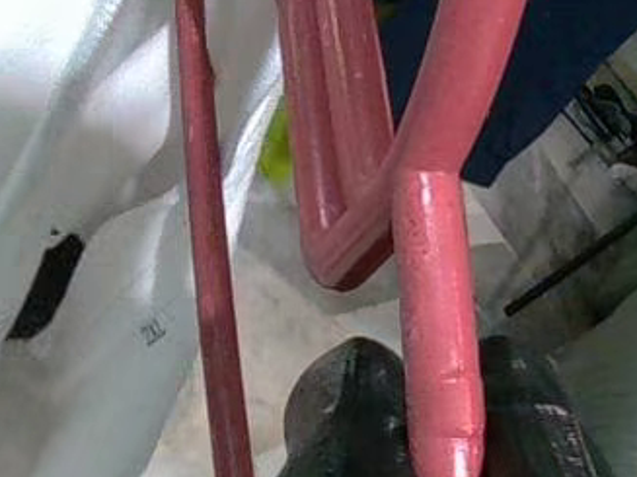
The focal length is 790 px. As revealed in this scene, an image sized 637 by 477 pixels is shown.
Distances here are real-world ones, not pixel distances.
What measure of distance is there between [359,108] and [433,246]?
0.040 metres

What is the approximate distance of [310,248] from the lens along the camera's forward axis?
10.9 centimetres

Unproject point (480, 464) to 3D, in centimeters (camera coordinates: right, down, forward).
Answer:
(1.4, 2.0, 6.6)

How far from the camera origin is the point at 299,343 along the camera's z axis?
102.9 centimetres

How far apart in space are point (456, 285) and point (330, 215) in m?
0.036

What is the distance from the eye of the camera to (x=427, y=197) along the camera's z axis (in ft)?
0.234

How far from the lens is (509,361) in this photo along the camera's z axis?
0.075 metres

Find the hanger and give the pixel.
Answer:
[443,234]

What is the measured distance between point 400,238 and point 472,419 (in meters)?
0.018

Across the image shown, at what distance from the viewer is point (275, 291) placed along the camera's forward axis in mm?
1050

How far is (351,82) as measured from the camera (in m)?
0.108

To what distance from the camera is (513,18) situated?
0.067m

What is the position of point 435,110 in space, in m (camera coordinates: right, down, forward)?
(0.010, -0.011, 0.070)

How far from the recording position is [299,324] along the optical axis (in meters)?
1.045
